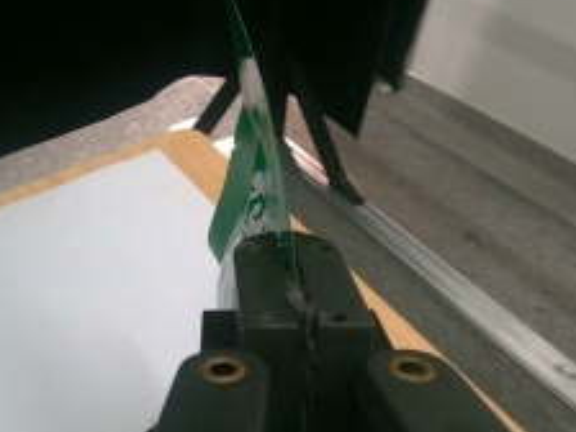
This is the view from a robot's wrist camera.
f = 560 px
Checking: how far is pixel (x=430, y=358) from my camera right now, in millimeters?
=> 75mm.
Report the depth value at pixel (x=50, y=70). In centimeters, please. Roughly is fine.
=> Approximately 118cm.
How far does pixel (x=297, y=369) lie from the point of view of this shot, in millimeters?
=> Maybe 82mm.
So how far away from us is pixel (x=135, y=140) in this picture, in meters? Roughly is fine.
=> 1.65m or so.
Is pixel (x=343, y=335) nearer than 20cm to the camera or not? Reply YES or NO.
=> YES
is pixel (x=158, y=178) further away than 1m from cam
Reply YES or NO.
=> NO
